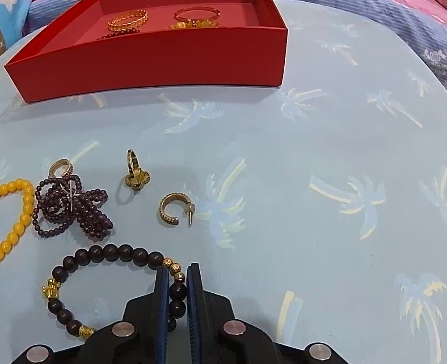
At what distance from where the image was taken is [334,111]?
7.69 inches

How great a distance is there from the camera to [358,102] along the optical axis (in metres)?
0.205

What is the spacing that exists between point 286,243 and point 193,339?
0.074 meters

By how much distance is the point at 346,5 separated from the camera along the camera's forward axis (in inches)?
15.15

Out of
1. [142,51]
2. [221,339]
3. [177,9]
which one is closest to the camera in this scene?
[221,339]

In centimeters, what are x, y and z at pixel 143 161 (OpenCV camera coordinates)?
(-4.9, -1.3, 16.7)

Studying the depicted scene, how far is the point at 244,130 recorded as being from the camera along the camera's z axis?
0.596ft

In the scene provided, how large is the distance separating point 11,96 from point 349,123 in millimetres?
333

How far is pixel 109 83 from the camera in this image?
0.206 metres

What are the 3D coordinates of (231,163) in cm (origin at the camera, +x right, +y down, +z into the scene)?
(0.5, -1.1, 16.5)

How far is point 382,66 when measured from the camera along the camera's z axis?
24.8 centimetres

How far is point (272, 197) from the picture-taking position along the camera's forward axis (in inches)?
5.94

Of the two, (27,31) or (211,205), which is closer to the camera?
(211,205)

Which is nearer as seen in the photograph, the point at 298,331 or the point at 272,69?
the point at 298,331

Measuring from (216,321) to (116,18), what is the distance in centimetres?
40.1

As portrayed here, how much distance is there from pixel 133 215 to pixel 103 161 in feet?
0.160

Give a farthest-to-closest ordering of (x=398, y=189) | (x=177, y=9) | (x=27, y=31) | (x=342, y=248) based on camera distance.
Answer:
(x=27, y=31), (x=177, y=9), (x=398, y=189), (x=342, y=248)

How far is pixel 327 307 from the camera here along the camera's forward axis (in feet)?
0.376

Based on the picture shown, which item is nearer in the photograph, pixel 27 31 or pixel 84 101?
pixel 84 101

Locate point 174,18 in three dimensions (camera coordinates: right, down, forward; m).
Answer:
(-0.055, -0.216, 0.315)

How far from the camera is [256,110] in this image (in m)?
0.194

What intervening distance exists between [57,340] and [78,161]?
11.6 centimetres

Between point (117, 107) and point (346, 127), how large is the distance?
0.173 metres
